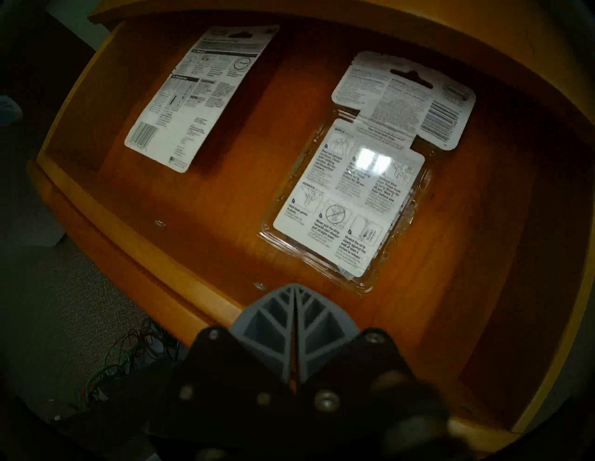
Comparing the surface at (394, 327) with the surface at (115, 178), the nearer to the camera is the surface at (394, 327).
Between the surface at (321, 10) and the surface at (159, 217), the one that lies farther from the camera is the surface at (159, 217).
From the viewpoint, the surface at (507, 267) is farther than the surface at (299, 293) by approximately 3.9 centimeters.
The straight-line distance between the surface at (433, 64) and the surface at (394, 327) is 22.9 centimeters.
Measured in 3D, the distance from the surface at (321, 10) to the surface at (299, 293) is 15.3 centimeters.
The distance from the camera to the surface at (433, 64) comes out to 17.5 centimeters.
